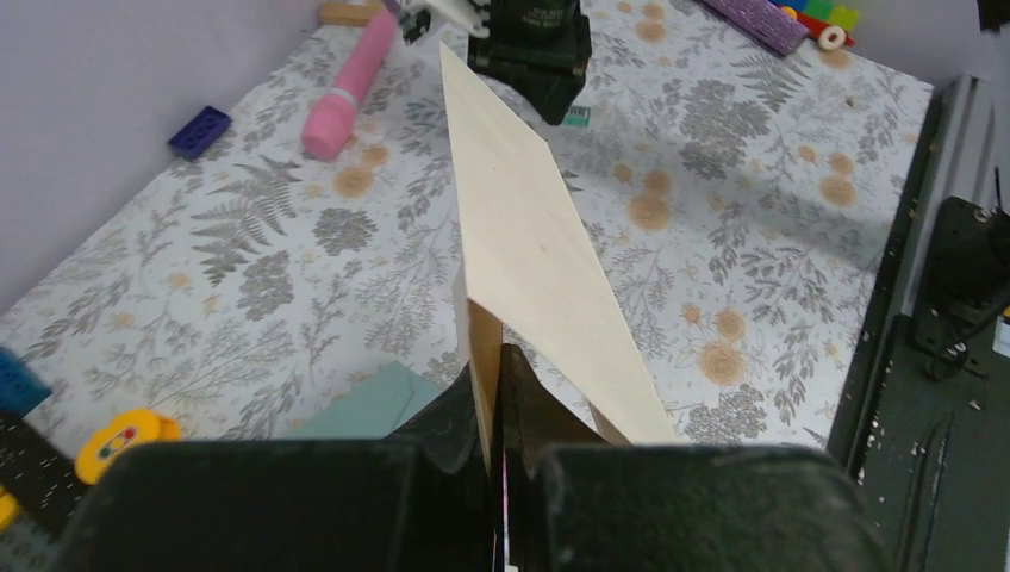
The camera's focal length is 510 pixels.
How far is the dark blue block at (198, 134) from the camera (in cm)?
55.9
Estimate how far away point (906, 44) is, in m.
0.66
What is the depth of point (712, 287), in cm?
51.0
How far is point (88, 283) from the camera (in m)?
0.48
